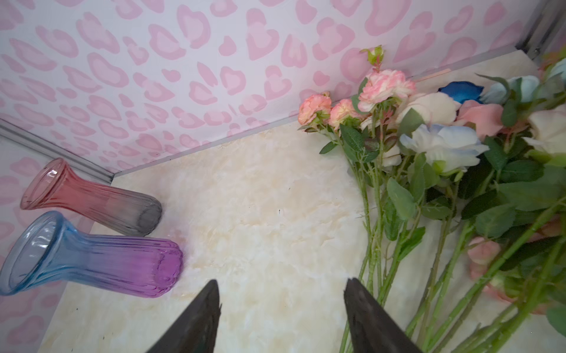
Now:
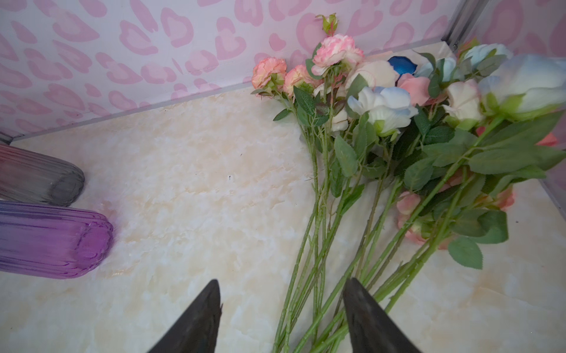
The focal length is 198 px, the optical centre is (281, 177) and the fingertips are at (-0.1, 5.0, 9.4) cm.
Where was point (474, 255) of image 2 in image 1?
out of view
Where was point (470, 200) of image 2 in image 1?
out of view
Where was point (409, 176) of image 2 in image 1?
[482, 222]
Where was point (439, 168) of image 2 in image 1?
[525, 213]
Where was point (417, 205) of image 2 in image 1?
[497, 256]
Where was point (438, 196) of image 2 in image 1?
[526, 247]
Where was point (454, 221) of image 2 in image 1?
[552, 285]
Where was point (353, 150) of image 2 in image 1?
[410, 192]
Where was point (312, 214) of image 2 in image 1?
[366, 257]
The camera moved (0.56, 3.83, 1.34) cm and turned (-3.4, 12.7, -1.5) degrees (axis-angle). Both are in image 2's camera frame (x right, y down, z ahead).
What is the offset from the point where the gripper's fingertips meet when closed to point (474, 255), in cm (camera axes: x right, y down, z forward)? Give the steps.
Same point in image 1: out of view, so can't triangulate
Depth by eye: about 22.7 cm
Right of the camera: about 22.2 cm
Down from the camera: about 8.4 cm
From the fingertips = (right, down, depth) - fingertips = (22.2, 8.4, 22.7) - (-0.1, 5.0, 9.4) = (22.3, 3.4, 13.3) cm
Would closing now pinch that exact spot? no
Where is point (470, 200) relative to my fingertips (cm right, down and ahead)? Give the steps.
Same point in image 1: out of view, so can't triangulate
Depth by eye: about 21.8 cm
Right of the camera: about 20.9 cm
Down from the camera: about 2.4 cm
From the fingertips = (right, down, depth) - fingertips = (20.9, 2.4, 21.8) - (-0.1, 5.0, 9.4) = (21.0, -2.6, 12.4) cm
Would closing now pinch that exact spot? no
